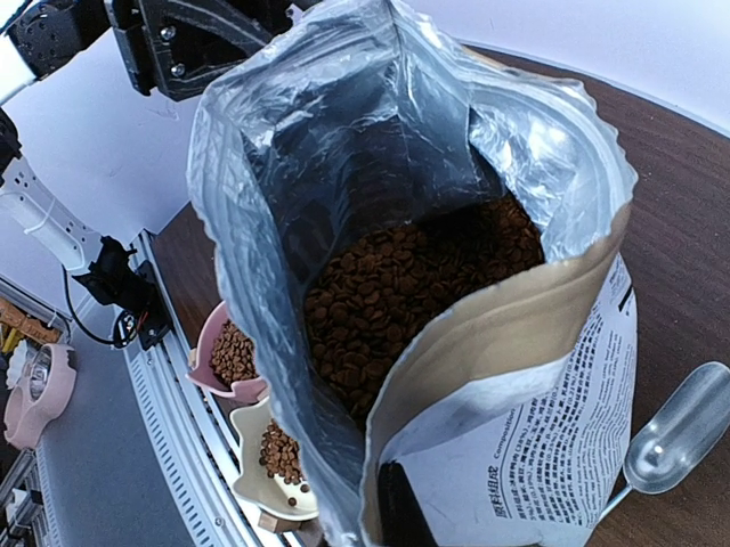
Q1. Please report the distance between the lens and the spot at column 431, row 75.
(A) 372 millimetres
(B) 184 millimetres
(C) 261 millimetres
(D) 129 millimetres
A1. D

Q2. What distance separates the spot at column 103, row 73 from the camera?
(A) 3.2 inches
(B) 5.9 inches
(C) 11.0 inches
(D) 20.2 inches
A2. D

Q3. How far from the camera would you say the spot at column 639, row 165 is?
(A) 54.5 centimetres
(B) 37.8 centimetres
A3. B

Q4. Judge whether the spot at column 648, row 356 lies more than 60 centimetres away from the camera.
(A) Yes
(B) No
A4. B

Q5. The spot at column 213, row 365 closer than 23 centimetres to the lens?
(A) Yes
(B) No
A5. B

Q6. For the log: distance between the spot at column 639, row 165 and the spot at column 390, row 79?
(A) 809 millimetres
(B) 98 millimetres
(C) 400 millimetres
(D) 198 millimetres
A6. C

